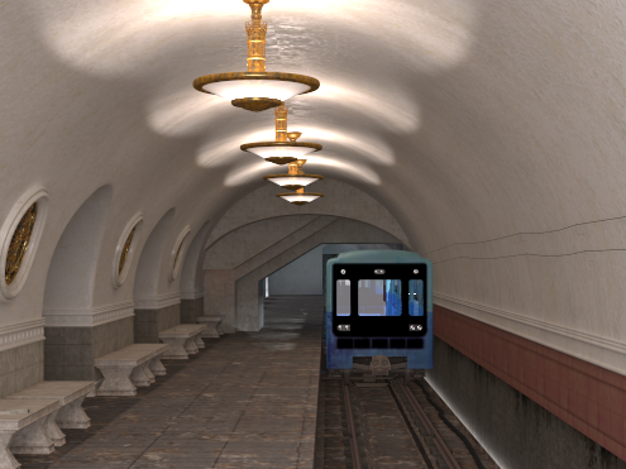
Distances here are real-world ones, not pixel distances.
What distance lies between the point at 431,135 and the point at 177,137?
3.60 metres

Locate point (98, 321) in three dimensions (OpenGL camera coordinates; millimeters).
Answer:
(-3067, -1245, -15926)

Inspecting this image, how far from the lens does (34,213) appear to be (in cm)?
1148

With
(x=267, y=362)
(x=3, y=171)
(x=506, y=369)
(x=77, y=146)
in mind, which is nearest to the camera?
(x=3, y=171)

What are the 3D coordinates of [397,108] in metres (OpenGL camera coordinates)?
(1.00, 1.49, -13.27)

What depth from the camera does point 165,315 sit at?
22.5 m

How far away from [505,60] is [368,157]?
11.7m

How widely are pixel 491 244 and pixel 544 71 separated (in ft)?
23.4

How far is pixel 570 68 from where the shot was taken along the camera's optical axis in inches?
286

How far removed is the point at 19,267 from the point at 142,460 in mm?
2542

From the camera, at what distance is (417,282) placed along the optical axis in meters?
22.7

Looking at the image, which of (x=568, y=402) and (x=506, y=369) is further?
(x=506, y=369)

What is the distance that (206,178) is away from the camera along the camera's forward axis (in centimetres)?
2068

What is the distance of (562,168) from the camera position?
9223 millimetres

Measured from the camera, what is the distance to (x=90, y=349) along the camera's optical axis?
611 inches

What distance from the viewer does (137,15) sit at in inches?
351

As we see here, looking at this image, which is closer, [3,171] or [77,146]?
[3,171]

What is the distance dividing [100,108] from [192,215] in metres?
12.0

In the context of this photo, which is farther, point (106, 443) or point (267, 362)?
point (267, 362)

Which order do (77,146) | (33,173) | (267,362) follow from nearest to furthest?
(33,173) < (77,146) < (267,362)

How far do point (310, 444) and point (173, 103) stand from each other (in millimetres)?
4269

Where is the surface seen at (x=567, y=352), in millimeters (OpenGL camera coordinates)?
(2417, -1120, -10696)

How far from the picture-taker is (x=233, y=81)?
853 cm
